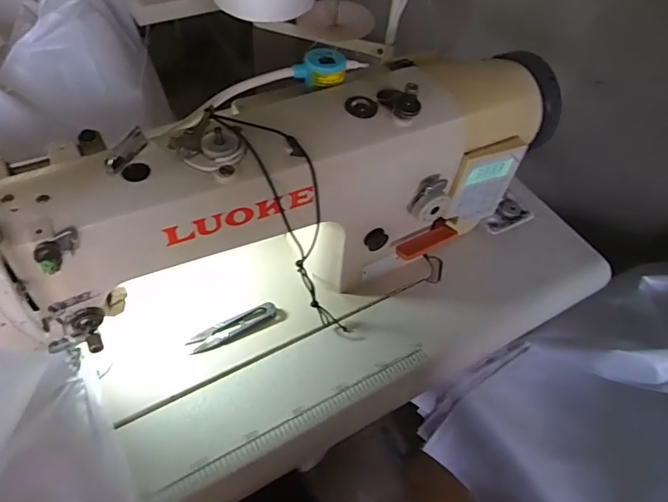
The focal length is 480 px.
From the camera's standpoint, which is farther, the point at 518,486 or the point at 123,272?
the point at 518,486

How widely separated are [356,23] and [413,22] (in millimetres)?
349

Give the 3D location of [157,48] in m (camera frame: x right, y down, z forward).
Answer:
(-0.600, -0.687, 1.620)

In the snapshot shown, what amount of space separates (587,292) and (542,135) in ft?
0.84

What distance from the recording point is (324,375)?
515mm

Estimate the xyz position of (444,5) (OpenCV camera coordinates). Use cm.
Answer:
(23.6, -52.2, 101.4)

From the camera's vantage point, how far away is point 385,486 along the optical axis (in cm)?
122.7

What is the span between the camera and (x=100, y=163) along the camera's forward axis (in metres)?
0.36

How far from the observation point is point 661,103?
2.281ft

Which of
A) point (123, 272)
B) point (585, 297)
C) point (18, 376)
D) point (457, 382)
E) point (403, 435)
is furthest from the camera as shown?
point (403, 435)

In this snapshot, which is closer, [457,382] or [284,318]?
[284,318]

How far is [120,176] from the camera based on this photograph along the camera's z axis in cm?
35.3

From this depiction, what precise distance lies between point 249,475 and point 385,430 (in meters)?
0.84

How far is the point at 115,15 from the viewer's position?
1056 mm

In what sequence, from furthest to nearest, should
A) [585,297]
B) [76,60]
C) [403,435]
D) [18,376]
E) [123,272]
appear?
[403,435] → [76,60] → [585,297] → [18,376] → [123,272]

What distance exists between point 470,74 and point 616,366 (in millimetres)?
489

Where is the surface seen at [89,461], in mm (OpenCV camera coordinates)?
(-220, 189, 429)

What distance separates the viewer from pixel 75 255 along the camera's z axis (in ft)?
1.10

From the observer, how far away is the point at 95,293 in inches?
14.91

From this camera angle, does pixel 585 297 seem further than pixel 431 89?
Yes

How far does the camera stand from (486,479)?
76.5 cm

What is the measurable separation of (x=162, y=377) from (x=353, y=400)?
19.9cm

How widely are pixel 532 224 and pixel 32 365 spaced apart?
64.2 centimetres
